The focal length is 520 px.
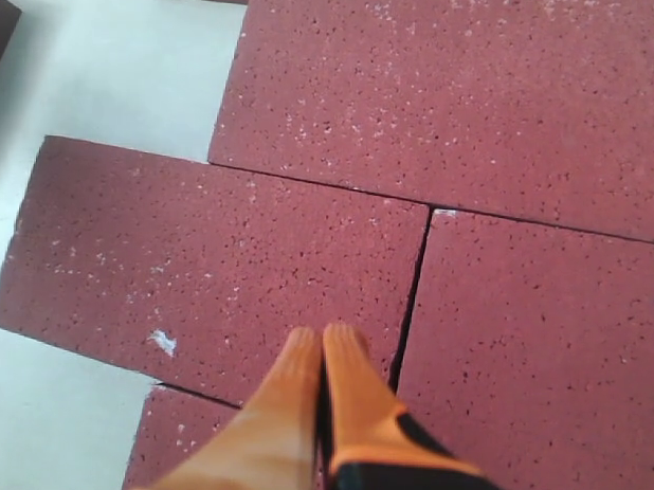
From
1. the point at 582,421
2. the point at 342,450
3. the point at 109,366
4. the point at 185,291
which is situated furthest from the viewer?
the point at 109,366

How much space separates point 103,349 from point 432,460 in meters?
0.263

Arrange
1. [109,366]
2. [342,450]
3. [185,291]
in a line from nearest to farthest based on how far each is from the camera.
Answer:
[342,450] → [185,291] → [109,366]

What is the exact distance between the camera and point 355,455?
70mm

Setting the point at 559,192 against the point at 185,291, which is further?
the point at 185,291

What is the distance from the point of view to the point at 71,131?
14.36 inches

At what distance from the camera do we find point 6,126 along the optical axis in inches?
14.90

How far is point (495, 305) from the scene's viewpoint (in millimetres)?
242

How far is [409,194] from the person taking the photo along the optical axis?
0.853 ft

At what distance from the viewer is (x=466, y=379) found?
0.241m

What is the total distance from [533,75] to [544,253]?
8.7cm

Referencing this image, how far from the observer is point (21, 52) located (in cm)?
38.9

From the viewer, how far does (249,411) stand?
0.267 feet

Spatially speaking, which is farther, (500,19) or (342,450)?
(500,19)

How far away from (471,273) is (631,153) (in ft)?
0.291

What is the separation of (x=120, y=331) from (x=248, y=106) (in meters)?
0.144

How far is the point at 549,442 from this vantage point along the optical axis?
22.9 centimetres

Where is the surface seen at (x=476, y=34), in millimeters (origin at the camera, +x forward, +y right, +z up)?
(262, 76, 107)

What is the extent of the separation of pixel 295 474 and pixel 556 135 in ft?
0.743

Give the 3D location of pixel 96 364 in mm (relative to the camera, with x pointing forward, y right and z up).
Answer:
(341, -148, -77)

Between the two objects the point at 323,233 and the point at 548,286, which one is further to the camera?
the point at 323,233

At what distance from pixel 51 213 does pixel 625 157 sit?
0.311 m

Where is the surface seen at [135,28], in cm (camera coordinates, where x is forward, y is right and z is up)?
(36.5, -13.4, 15.3)
